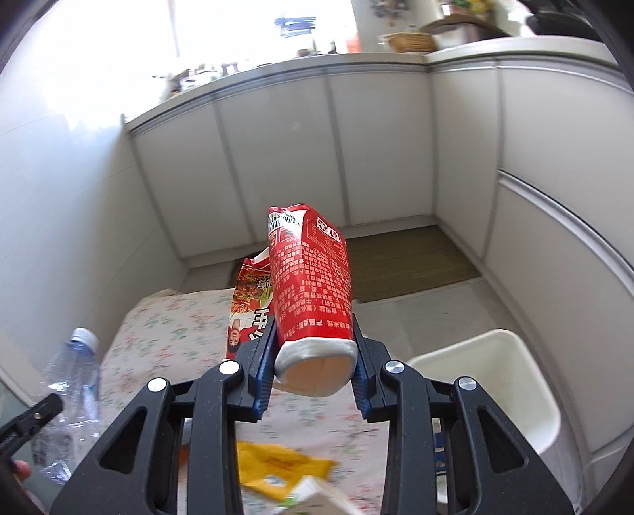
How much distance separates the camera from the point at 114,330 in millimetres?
567

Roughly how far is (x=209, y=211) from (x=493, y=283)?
111.1 cm

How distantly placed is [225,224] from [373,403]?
100.8 centimetres

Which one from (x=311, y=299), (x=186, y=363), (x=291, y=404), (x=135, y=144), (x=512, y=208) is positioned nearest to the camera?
(x=311, y=299)

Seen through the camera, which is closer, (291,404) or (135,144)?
(291,404)

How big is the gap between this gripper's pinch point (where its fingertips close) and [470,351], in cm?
32.0

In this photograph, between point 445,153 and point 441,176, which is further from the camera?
point 441,176

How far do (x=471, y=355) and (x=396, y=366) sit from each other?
1.120ft

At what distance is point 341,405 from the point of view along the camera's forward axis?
0.279 metres

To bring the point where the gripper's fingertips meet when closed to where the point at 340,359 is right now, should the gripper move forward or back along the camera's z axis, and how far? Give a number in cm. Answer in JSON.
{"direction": "back", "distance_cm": 4.5}

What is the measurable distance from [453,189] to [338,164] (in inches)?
17.67

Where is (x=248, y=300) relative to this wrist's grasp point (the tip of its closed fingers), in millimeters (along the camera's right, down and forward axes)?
(-44, -11, 30)

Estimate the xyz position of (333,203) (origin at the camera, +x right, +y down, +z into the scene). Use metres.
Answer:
(0.084, -0.233, 0.950)

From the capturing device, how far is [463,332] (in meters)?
0.588

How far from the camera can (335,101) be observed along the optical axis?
71.6cm

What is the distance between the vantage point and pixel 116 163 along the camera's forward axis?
0.630 metres

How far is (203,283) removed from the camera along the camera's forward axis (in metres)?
1.019

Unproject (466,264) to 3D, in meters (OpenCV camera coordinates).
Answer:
(0.593, 0.007, 0.807)

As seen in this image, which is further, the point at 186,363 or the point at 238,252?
the point at 238,252

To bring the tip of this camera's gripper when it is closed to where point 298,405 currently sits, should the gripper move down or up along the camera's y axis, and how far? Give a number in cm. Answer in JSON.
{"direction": "down", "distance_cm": 15.6}

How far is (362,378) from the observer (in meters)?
0.076

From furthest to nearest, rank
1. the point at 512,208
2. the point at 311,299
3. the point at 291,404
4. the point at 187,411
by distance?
the point at 512,208, the point at 291,404, the point at 311,299, the point at 187,411

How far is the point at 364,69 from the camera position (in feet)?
2.109

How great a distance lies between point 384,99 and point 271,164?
0.486 meters

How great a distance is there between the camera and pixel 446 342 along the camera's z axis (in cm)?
58.1

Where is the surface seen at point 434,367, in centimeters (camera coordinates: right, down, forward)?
(18.2, 15.8, 30.8)

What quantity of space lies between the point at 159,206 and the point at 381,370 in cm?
110.2
